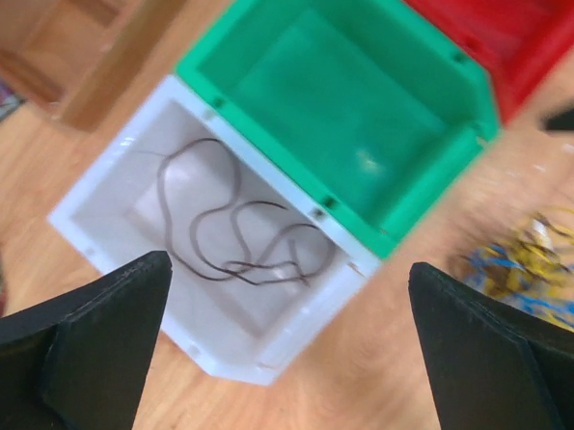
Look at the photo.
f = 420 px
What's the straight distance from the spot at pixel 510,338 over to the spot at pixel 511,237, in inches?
Estimated: 10.4 in.
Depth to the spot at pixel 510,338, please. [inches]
Estimated at 3.2 in.
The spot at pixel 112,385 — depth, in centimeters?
The camera is 10.5 cm from the spot at pixel 112,385.
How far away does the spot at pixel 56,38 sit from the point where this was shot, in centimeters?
It's about 33.2 cm away.
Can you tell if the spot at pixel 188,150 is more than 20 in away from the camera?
No
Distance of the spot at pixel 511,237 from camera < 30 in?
Yes
